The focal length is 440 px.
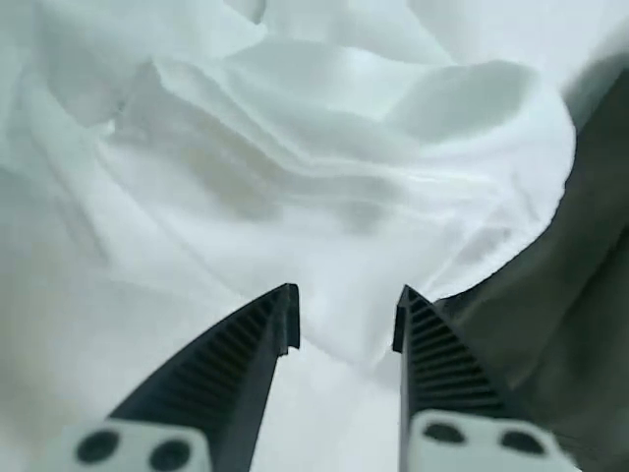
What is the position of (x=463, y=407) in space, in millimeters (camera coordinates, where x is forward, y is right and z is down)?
(84, 26, 32)

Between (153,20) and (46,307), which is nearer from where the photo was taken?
(153,20)

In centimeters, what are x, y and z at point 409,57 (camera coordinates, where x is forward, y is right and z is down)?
(15.4, 3.0, -6.2)

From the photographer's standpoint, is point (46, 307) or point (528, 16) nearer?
point (528, 16)

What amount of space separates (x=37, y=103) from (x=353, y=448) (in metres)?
0.208

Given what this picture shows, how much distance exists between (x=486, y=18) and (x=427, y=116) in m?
0.039

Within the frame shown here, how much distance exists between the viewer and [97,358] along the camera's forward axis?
20.9 centimetres

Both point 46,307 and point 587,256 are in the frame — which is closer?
point 587,256

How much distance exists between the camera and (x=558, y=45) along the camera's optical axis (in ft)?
0.497

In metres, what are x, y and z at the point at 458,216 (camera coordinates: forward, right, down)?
(0.168, 0.051, -0.007)

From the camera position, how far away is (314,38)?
0.153m

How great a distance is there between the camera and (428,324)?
0.112m

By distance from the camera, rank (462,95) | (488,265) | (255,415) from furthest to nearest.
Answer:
(488,265) > (462,95) > (255,415)

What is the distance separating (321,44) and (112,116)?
3.21 inches

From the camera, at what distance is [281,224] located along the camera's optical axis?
177 millimetres

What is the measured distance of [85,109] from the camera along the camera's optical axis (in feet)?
0.541

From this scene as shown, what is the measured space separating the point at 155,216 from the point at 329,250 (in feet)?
0.236

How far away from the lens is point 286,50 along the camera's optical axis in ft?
0.503

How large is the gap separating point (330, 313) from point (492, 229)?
76 millimetres

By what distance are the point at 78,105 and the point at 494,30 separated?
0.494 ft

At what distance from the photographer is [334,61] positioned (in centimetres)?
15.1

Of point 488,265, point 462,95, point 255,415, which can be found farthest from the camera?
point 488,265

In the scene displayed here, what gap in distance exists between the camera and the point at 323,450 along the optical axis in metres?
0.228
